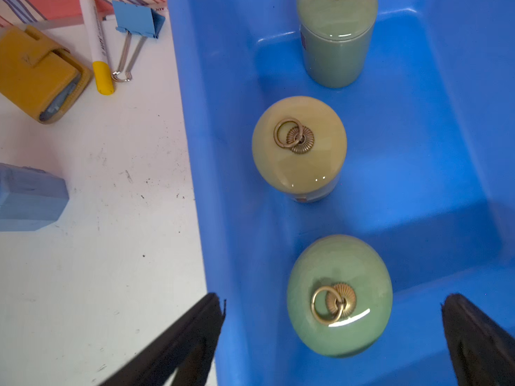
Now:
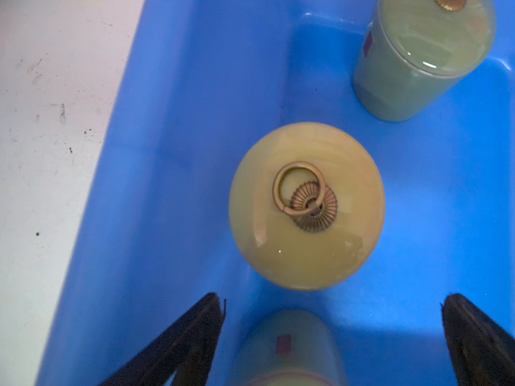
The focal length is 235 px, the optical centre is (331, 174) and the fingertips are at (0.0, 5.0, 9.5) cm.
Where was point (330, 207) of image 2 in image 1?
[309, 135]
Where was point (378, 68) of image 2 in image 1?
[317, 53]
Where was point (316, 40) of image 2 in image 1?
[272, 53]
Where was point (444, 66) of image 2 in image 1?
[356, 31]
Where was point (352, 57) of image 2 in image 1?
[300, 54]
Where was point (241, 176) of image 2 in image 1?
[255, 142]
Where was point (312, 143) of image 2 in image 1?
[287, 107]
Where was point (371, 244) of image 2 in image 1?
[340, 153]
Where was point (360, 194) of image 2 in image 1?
[324, 124]
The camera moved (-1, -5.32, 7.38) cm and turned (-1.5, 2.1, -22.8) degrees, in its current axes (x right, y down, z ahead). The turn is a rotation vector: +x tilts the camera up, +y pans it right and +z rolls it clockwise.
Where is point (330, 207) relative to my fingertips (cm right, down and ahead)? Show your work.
In image 1: (309, 135)
Lens distortion: small
Without the rotation = (309, 135) rotated by (1.5, -2.1, 22.8) degrees = (319, 121)
Shift in y = 121 − 207 = -86 px
Pixels from centre = 121 − 174 = -53 px
Depth = (focal length × move down − pixels from centre × move ahead) ÷ shift = (235 × (-5.32) − (-53) × 7.38) ÷ (-86) = (-1250.2 − (-391.14)) ÷ (-86) = -859.06 ÷ (-86) = 10.0 cm
Right of the camera = (x − centre x) × depth ÷ focal length = (330 − 331) × 10.0 ÷ 235 = 0.0 cm
Down from the camera = (y − centre y) × depth ÷ focal length = (207 − 174) × 10.0 ÷ 235 = 1.4 cm
Offset = (right, down, depth) − fingertips = (0.0, 1.4, 10.0) − (0.0, 5.0, 9.5) = (0.0, -3.6, 0.5) cm
Between the fingers? no
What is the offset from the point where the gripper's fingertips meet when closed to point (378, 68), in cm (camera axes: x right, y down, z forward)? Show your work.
In image 1: (317, 53)
Lens distortion: small, but non-square pixels can throw off triangulation
Depth ≈ 17.0 cm
Right of the camera ≈ 3.4 cm
Down from the camera ≈ -7.1 cm
Offset = (right, down, depth) − fingertips = (3.4, -7.1, 17.0) − (0.0, 5.0, 9.5) = (3.4, -12.1, 7.5) cm
Between the fingers? no
